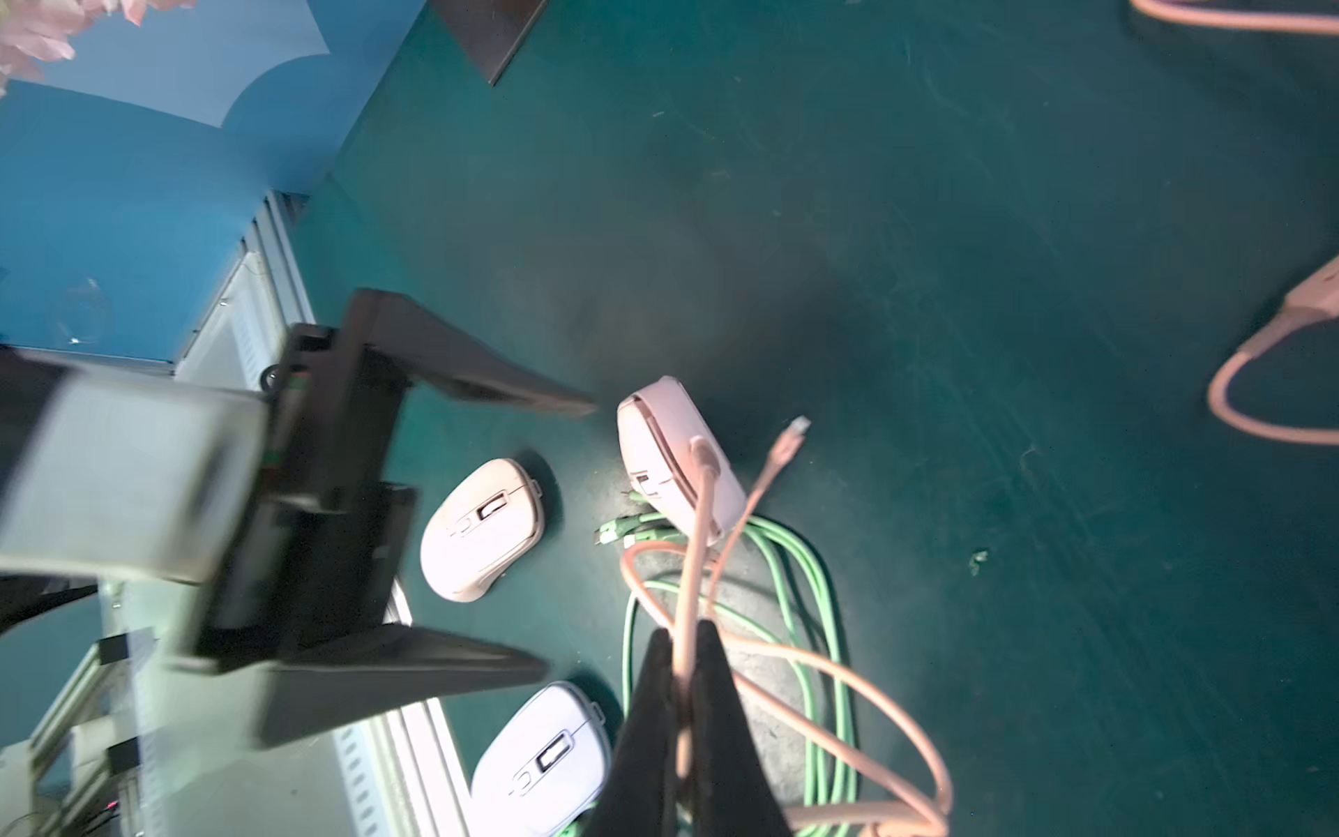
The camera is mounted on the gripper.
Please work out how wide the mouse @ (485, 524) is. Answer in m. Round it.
0.06 metres
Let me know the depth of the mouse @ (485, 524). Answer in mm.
294 millimetres
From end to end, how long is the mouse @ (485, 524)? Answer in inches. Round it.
4 inches
